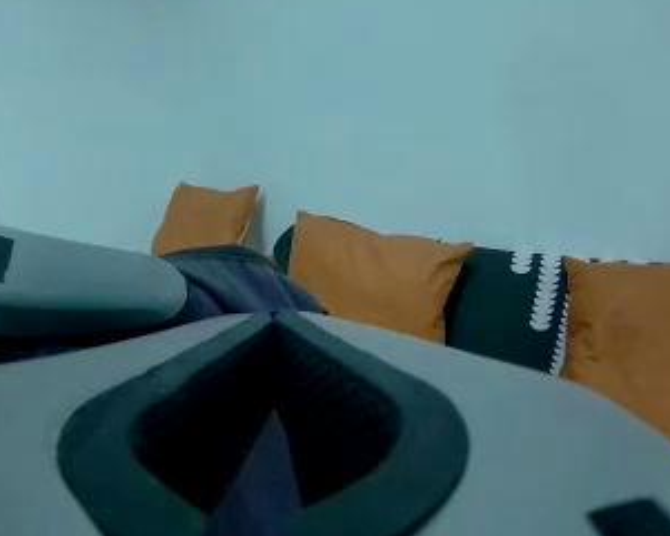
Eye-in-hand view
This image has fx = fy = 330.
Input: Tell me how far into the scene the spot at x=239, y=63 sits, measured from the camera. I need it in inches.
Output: approx. 43 in
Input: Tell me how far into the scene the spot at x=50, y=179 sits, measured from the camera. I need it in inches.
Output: approx. 46 in
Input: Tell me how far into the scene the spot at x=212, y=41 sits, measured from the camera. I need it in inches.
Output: approx. 45 in
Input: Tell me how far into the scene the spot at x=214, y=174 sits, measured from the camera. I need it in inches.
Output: approx. 56 in
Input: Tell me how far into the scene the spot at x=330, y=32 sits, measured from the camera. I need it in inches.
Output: approx. 34 in
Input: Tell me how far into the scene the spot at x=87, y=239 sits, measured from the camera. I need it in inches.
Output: approx. 54 in
